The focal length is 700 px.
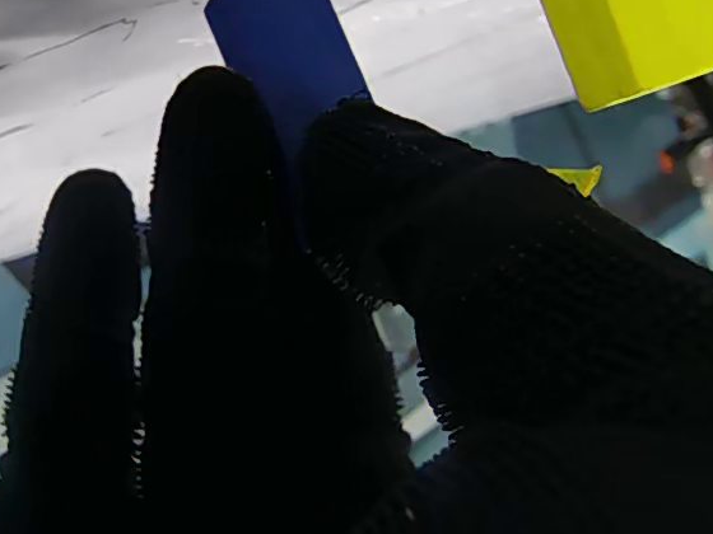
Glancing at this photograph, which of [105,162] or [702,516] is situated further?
[105,162]

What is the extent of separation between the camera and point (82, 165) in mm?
204

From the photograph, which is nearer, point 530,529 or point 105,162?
point 530,529

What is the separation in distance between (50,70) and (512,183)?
0.090 m

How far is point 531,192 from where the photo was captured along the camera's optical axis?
0.075m

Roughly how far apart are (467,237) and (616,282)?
0.047 ft

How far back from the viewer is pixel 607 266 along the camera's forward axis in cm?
6.7

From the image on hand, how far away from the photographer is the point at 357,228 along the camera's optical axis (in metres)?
0.083

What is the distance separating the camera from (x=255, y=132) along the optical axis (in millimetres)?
101

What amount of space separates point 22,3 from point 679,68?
83 mm

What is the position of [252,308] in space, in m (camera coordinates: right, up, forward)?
(-0.015, -0.006, 0.099)

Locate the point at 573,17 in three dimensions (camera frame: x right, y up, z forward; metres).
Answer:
(0.019, 0.023, 0.066)

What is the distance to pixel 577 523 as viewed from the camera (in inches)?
1.96

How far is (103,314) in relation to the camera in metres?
0.115

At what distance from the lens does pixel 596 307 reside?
0.065 metres

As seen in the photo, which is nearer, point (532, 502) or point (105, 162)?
point (532, 502)

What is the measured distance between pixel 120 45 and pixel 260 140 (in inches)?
1.71

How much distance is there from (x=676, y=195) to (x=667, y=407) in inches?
36.39

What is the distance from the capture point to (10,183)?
19.1 centimetres

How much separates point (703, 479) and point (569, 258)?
0.022 metres

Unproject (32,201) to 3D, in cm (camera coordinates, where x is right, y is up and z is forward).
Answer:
(-11.2, 2.2, 22.5)
